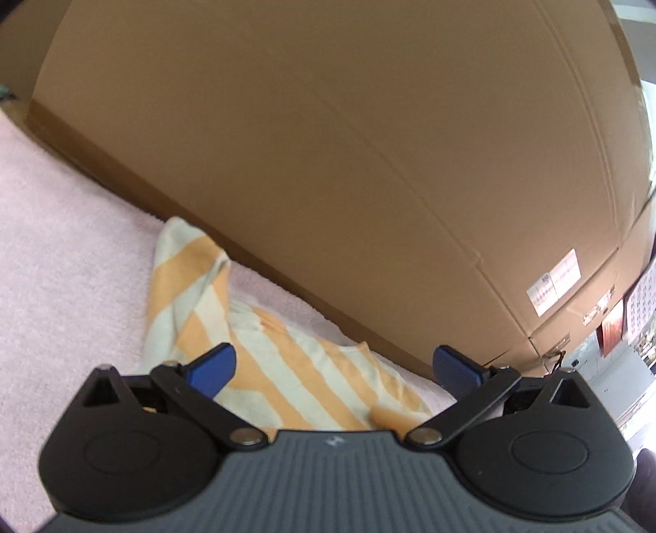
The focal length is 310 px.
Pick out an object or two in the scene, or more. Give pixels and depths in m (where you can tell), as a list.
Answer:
- pink towel-like cover [62,254]
- large cardboard box [328,164]: 0.221 m

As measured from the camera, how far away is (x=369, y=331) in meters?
0.352

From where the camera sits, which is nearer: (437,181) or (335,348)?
(437,181)

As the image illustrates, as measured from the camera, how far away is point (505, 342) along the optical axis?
1.312 feet

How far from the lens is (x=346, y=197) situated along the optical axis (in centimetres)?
24.0

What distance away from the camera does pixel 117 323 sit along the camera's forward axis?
5.53 inches

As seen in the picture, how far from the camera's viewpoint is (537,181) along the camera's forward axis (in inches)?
9.57

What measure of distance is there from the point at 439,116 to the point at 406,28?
74mm

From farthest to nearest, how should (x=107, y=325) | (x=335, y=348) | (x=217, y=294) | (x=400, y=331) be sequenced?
(x=400, y=331) > (x=335, y=348) > (x=217, y=294) > (x=107, y=325)

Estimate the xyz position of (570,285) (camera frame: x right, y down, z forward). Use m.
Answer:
(0.336, 0.018, 0.348)

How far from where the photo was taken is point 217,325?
17.9cm

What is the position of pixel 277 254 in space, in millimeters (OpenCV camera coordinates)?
(-54, -18, 271)

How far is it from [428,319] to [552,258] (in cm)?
17.7

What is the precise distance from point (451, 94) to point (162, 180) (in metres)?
0.238

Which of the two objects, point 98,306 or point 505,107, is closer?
point 98,306

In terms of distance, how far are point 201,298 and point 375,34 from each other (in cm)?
21.1

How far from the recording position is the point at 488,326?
367 millimetres

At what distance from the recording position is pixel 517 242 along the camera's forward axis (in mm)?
284
